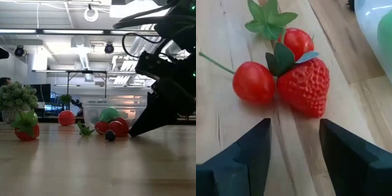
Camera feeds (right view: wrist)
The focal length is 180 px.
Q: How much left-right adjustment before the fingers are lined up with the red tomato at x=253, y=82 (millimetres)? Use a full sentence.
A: To be in line with the red tomato at x=253, y=82, the fingertips should slide 25 mm left.
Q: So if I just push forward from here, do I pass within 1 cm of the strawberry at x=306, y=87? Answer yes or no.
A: no
